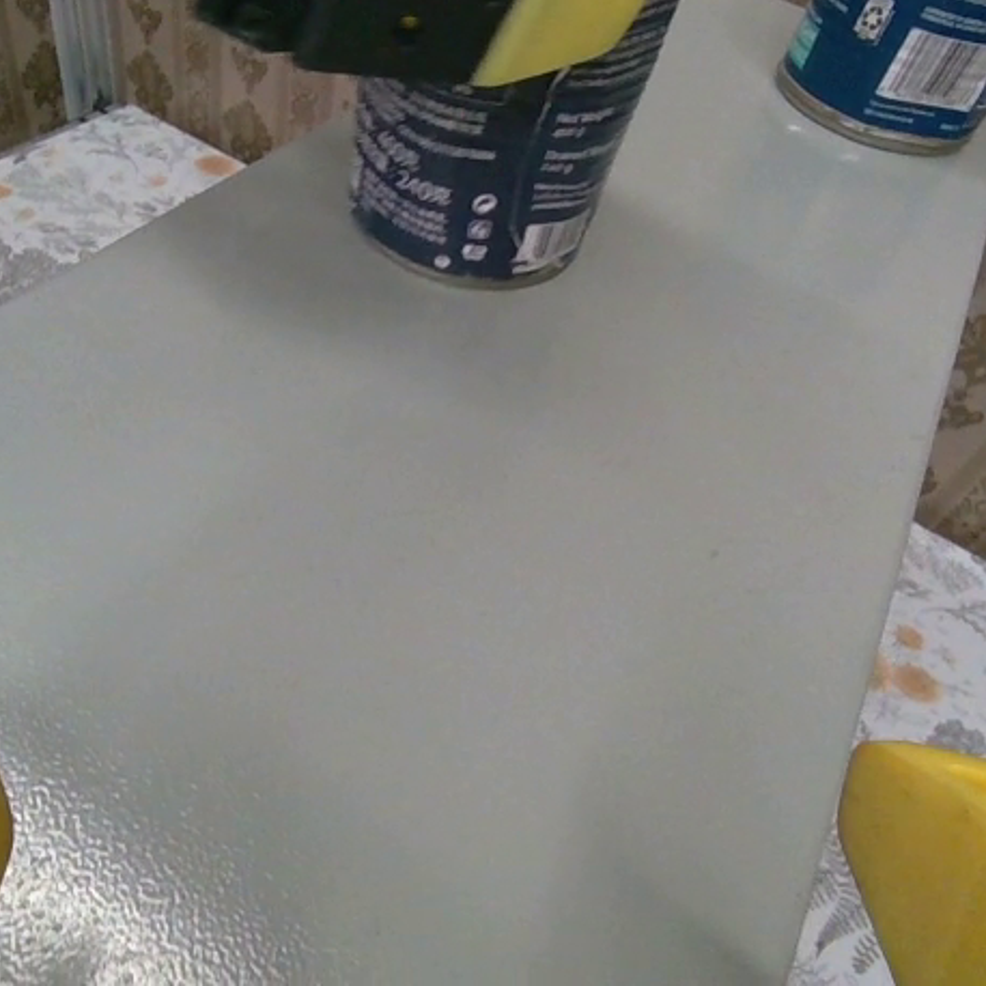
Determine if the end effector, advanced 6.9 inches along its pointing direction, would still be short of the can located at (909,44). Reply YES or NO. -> YES.
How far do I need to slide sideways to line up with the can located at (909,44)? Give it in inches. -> 7.2 inches to the right.
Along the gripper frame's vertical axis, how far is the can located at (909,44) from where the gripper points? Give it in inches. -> 3.3 inches up.
